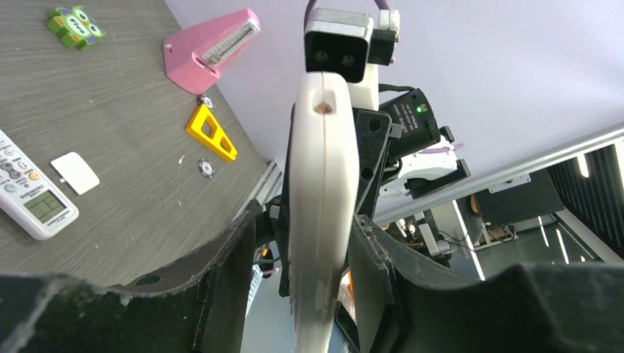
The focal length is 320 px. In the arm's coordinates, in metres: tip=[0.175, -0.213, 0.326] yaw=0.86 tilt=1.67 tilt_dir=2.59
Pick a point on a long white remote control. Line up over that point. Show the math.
Long white remote control: pixel (35, 204)
Spot straight below the gripper: left of the picture
Gap right in the picture ≈ -0.048 m, ignoring height (the point only appears right of the landing spot because of the viewpoint)
Gap up in the picture ≈ 0.128 m
Picture right, in the arm's axes = (cos(yaw), sin(yaw)) = (cos(0.86), sin(0.86)) = (0.652, 0.758)
Picture up, in the arm's axes = (-sin(yaw), cos(yaw)) = (-0.758, 0.652)
Move = gap right × picture right + gap up × picture up = -0.048 × (0.652, 0.758) + 0.128 × (-0.758, 0.652) = (-0.128, 0.047) m
New position = tip + move = (0.175, -0.213) + (-0.128, 0.047) = (0.047, -0.166) m
Distance to move = √((-0.128)² + 0.047²) = 0.136 m
Already lined up (within 0.02 m)? 0.136 ≥ 0.02, so no
